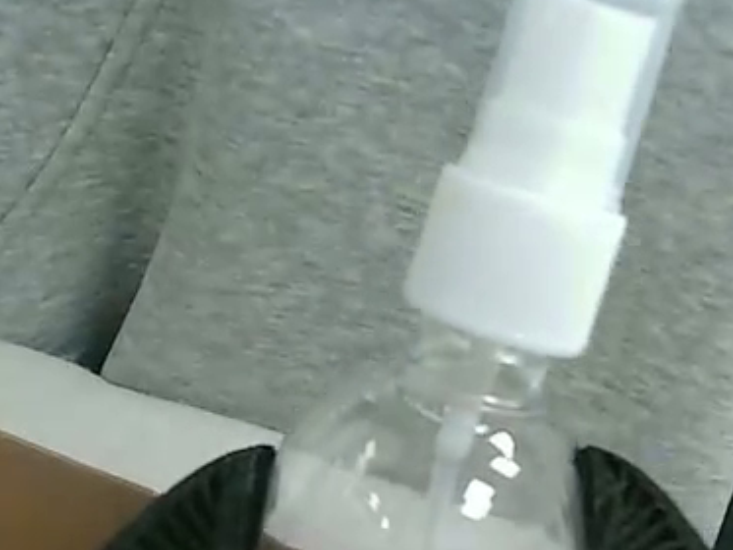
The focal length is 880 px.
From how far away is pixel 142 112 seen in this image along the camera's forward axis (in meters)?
0.293

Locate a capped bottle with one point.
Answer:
(433,505)

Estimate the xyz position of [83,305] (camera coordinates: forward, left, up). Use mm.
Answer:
(337, 105, -12)

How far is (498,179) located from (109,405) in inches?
9.22

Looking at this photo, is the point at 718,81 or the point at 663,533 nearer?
the point at 663,533

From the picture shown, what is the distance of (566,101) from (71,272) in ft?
0.876

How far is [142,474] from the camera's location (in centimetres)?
26.8

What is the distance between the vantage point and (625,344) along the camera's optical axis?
0.249m

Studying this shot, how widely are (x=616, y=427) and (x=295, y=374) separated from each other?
106 millimetres

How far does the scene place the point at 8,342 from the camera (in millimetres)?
337

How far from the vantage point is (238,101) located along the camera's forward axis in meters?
0.273

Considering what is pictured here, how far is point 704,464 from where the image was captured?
0.253 meters

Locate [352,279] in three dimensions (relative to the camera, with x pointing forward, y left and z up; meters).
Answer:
(0.278, 0.004, -0.002)

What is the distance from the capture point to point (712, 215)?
0.229 meters

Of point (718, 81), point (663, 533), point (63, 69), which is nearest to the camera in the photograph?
point (663, 533)

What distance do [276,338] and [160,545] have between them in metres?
0.192

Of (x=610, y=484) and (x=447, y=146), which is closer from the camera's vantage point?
(x=610, y=484)

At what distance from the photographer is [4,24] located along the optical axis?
0.971ft
